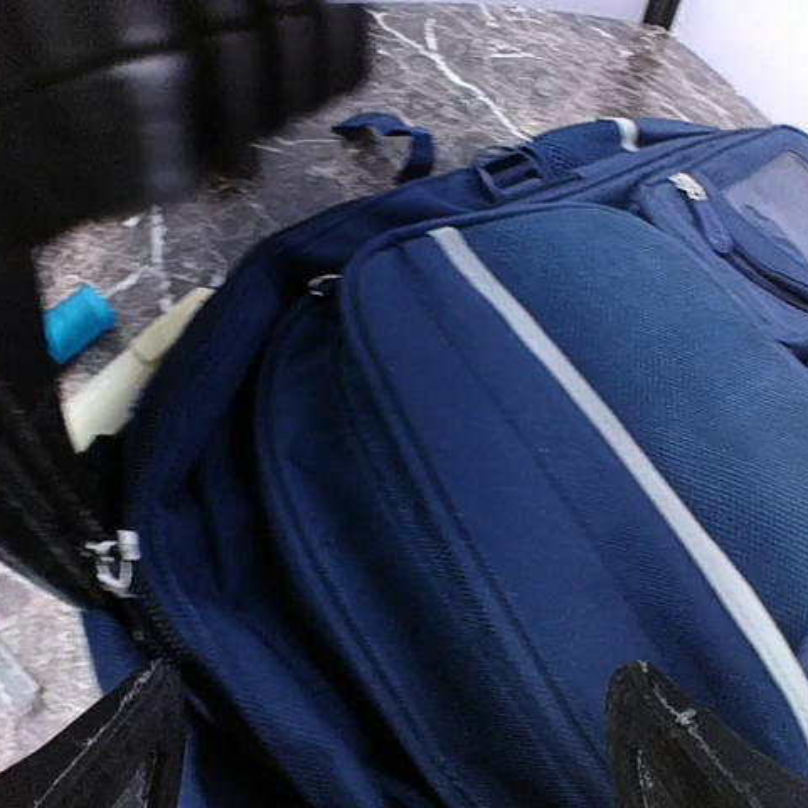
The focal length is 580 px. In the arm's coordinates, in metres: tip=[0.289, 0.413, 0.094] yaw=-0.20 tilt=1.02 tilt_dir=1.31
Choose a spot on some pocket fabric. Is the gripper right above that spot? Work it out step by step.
Pocket fabric: at (428, 556)
Going straight down, the gripper lands at: (387, 705)
Gap right in the image ≈ 0.009 m
Gap up in the image ≈ 0.035 m
Image right, in the arm's axes = (cos(yaw), sin(yaw)) = (cos(-0.20), sin(-0.20)) = (0.980, -0.199)
Image up, in the arm's axes = (-sin(yaw), cos(yaw)) = (0.199, 0.980)
Move = gap right × image right + gap up × image up = 0.009 × (0.980, -0.199) + 0.035 × (0.199, 0.980) = (0.016, 0.033) m
New position = tip + move = (0.289, 0.413) + (0.016, 0.033) = (0.305, 0.446) m
Length of the move = √(0.016² + 0.033²) = 0.037 m
Lined up (within 0.02 m)? 0.037 ≥ 0.02, so no
